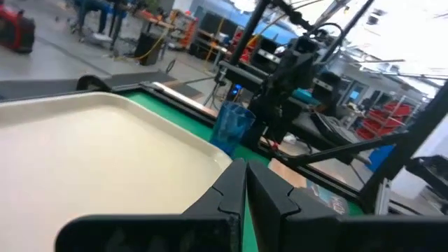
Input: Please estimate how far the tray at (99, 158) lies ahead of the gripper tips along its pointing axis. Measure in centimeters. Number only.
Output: 22.2
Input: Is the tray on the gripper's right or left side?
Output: left
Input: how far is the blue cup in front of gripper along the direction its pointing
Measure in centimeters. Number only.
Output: 39.5
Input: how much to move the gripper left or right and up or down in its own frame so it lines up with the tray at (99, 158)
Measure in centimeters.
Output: left: 21.2 and down: 11.2
